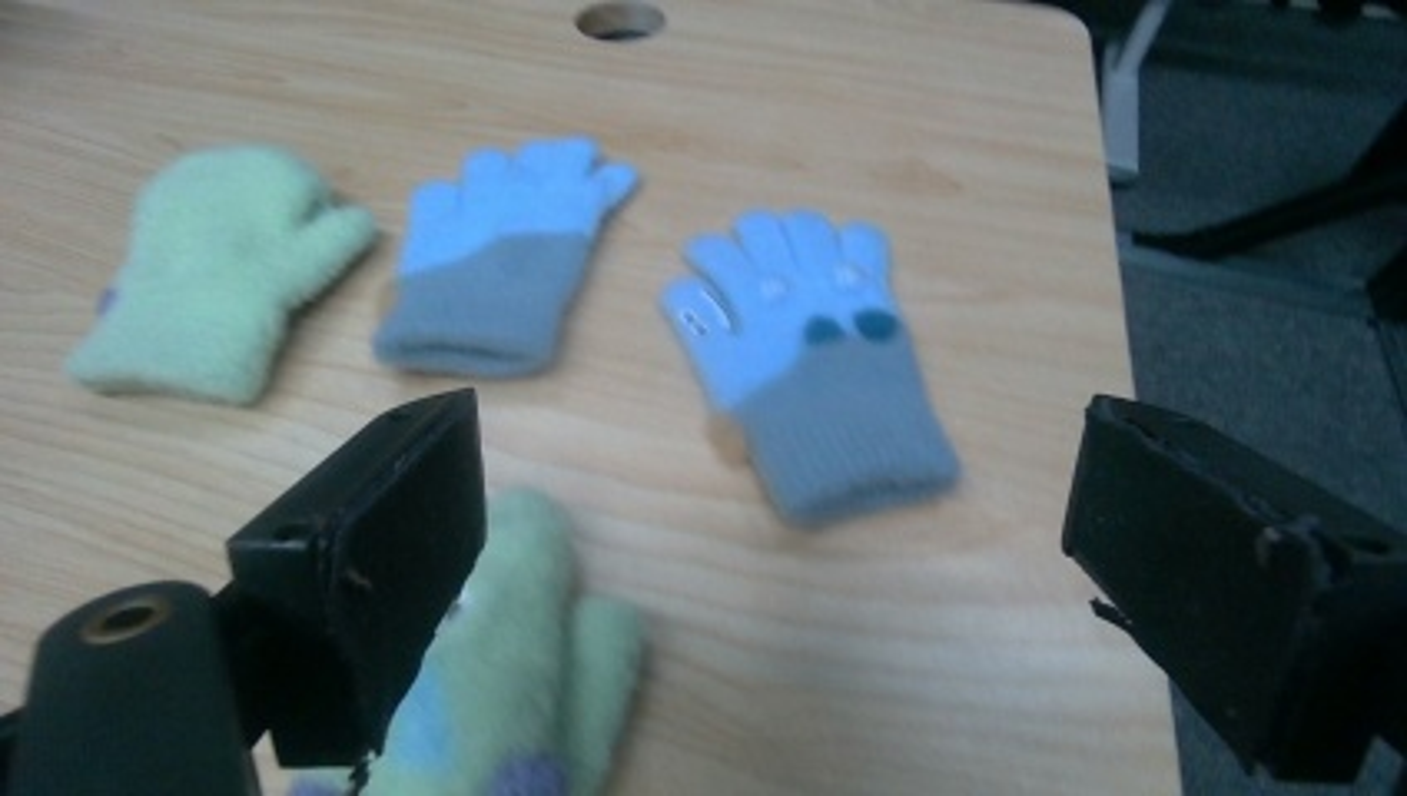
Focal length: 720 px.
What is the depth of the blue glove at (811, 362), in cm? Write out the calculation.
Actual size ≈ 6.8 cm
Opposite edges: (708, 395), (904, 333)
Apparent size = √((904 − 708)² + (395 − 333)²) = 206 px
Distance = focal length × actual size ÷ apparent size = 720 × 6.8 ÷ 206 = 23.8 cm
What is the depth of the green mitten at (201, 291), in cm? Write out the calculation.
Actual size ≈ 10.1 cm
Opposite edges: (130, 390), (298, 160)
Apparent size = √((298 − 130)² + (390 − 160)²) = 285 px
Distance = focal length × actual size ÷ apparent size = 720 × 10.1 ÷ 285 = 25.5 cm
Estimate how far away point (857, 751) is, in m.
0.17
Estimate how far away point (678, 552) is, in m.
0.20
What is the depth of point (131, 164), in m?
0.31
